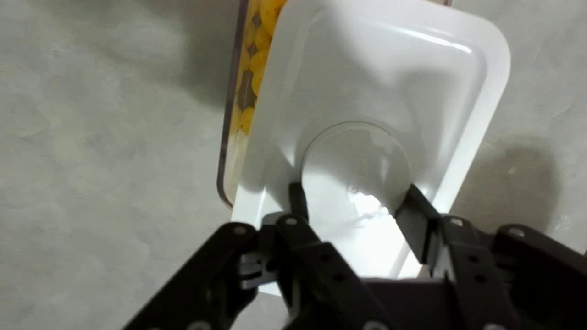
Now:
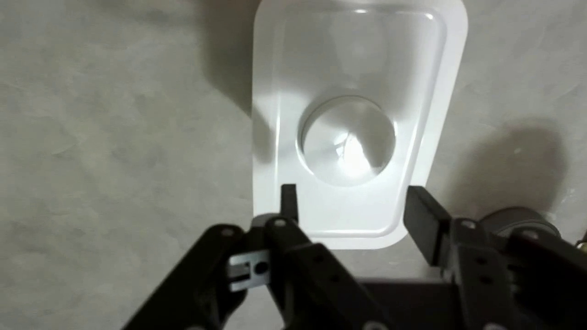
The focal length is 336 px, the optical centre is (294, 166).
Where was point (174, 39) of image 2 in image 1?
[168, 22]
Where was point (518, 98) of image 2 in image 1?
[513, 115]
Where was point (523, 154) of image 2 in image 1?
[518, 175]
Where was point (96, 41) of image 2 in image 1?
[85, 16]
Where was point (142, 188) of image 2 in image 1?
[116, 183]
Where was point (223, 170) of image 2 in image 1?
[207, 169]
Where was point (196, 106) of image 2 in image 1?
[184, 95]
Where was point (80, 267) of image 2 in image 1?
[34, 272]
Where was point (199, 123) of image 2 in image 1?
[186, 115]
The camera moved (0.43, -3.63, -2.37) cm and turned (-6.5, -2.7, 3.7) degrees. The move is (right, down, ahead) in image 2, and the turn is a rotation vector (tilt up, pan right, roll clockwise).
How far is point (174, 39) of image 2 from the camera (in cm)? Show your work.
In image 1: (168, 22)
Lens distortion: small
With the camera's turn undone = (168, 22) rotated by (6.5, 2.7, -3.7) degrees = (169, -14)
Disparity in y = -14 - 39 = -53 px
Pixels from centre = -14 - 166 = -180 px
Depth = (focal length · move down - pixels from centre · move ahead) / disparity = (336 · (-3.63) - (-180) · (-2.37)) / (-53) = (-1219.68 - 426.6) / (-53) = -1646.28 / (-53) = 31.1 cm
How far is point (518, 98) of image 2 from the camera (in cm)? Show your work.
In image 1: (513, 115)
Lens distortion: small
With the camera's turn undone = (513, 115) rotated by (6.5, 2.7, -3.7) degrees = (537, 57)
Disparity in y = 57 - 98 = -41 px
Pixels from centre = 57 - 166 = -109 px
Depth = (focal length · move down - pixels from centre · move ahead) / disparity = (336 · (-3.63) - (-109) · (-2.37)) / (-41) = (-1219.68 - 258.33) / (-41) = -1478.01 / (-41) = 36.0 cm
